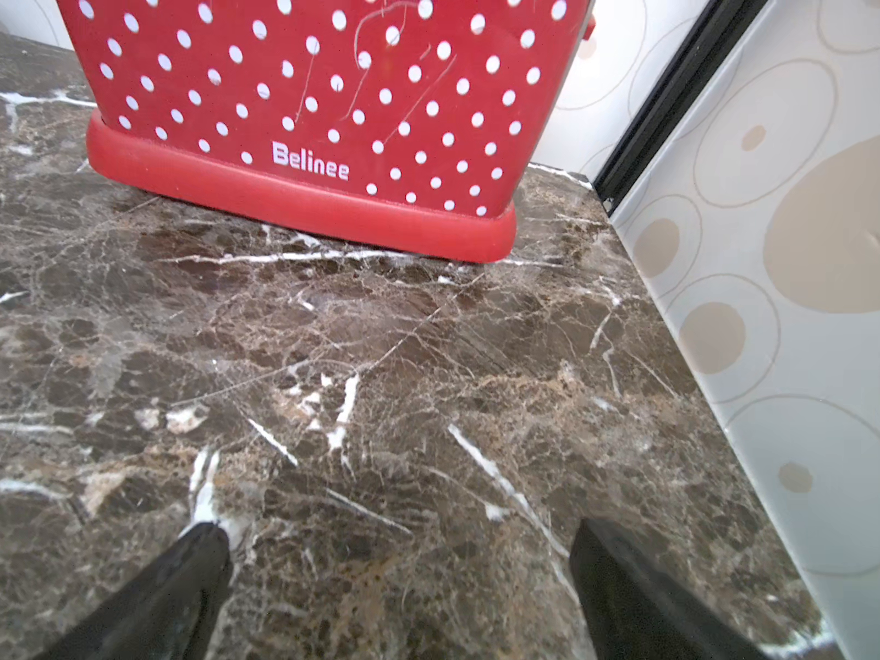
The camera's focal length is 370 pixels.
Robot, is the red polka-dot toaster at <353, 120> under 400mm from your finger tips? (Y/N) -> Y
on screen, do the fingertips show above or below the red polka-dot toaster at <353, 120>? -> below
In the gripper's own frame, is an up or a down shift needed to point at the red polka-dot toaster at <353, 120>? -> up
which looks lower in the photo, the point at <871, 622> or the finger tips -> the point at <871, 622>
